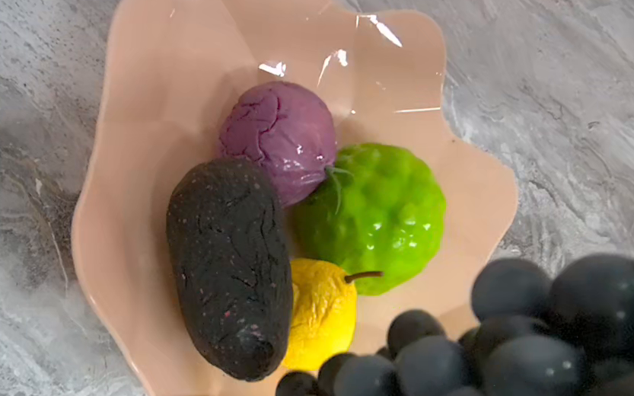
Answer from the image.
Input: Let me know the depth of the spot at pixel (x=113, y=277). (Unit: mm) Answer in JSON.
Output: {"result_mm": 179}
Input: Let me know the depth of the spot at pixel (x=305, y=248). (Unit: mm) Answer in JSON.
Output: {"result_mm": 273}
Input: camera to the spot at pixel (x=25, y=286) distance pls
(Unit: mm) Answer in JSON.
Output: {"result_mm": 205}
